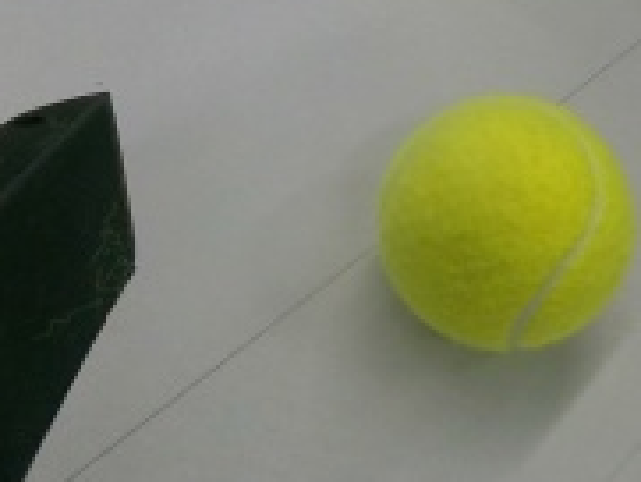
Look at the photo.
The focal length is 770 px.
Operator: Tell me which of pixel 15,214 and pixel 341,214 is more distant from the lens.
Robot: pixel 341,214
Operator: How far do you reckon pixel 235,30 is from pixel 341,214?
Robot: approximately 8.4 cm
Operator: What's the camera depth reading for pixel 23,62?
Robot: approximately 25.8 cm
Operator: Pixel 603,356 is how far from the camera?
Robot: approximately 21.7 cm
Operator: How far are pixel 139,139 and pixel 603,356 from each other?
Robot: approximately 15.5 cm
Operator: Does the camera see pixel 444,132 at a greater distance than pixel 235,30? Return a boolean.
Robot: false
Operator: Let me know the depth of pixel 139,139.
Robot: approximately 24.5 cm
Operator: What's the 3D distance pixel 23,62 to pixel 15,214?
Robot: approximately 20.0 cm
